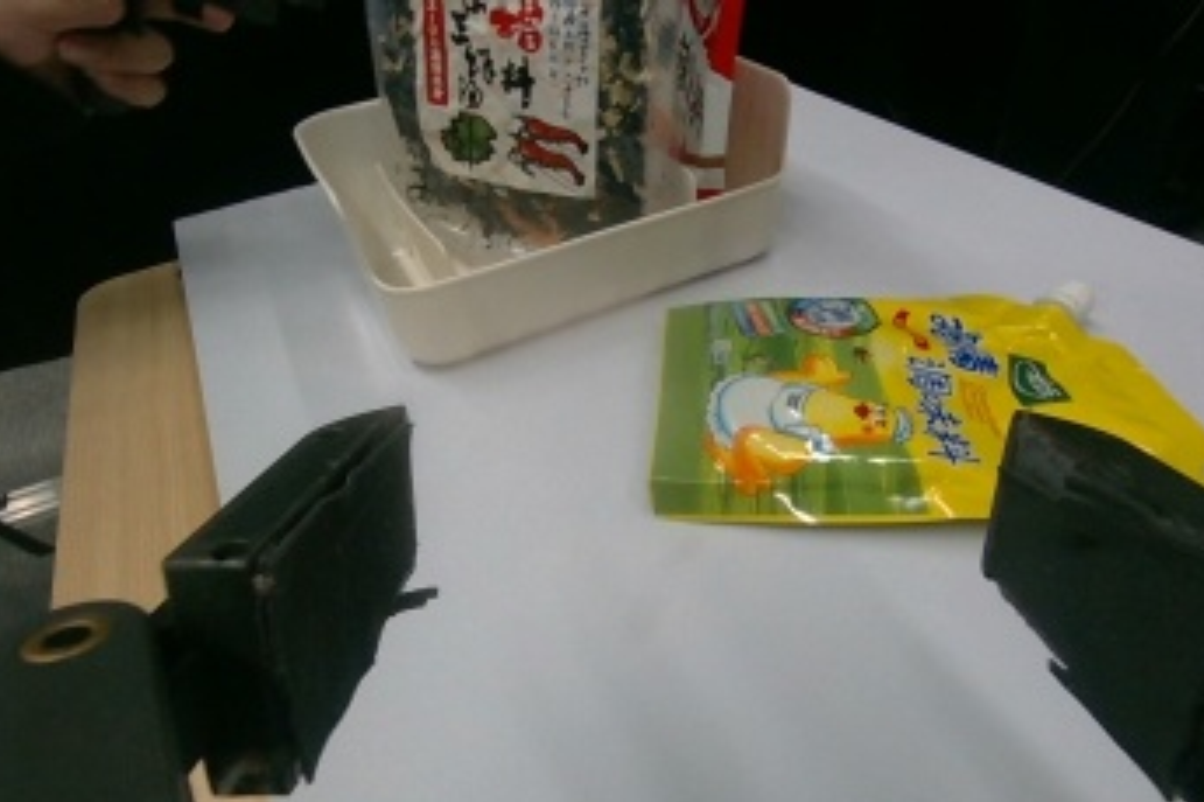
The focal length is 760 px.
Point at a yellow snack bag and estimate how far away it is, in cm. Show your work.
Pixel: (841, 401)
Opposite edges: (660, 416), (1174, 399)
Apparent span = √((1174 − 660)² + (416 − 399)²) = 514 px
True span ≈ 20.1 cm
Distance from the camera = focal length × true span ÷ apparent span = 760 × 20.1 ÷ 514 = 29.7 cm
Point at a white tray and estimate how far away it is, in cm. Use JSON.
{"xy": [463, 309], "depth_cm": 34.8}
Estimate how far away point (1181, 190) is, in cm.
150.2
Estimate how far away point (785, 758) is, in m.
0.218
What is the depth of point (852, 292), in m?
0.398
